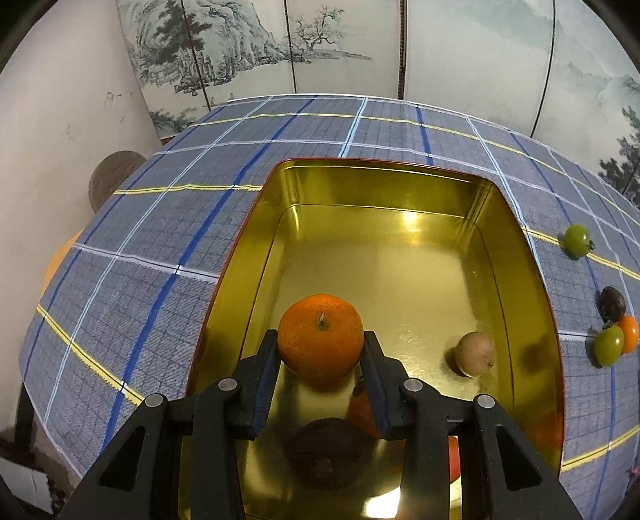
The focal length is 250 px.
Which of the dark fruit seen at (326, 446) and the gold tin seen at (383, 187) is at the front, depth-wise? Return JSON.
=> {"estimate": "dark fruit"}
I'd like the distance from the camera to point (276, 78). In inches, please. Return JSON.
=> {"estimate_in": 34.8}
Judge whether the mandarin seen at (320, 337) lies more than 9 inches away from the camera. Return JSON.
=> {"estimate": false}
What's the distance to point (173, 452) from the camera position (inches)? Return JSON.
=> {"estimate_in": 1.9}
